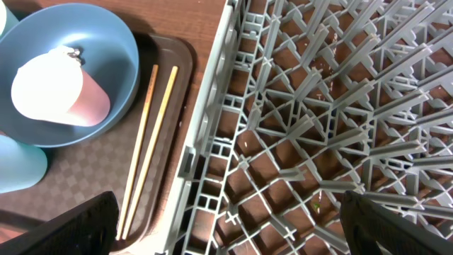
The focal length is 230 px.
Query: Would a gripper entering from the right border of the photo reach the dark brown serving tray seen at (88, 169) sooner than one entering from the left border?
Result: no
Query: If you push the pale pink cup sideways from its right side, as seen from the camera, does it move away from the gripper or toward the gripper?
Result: away from the gripper
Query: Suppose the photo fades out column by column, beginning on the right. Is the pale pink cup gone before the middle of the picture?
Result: no
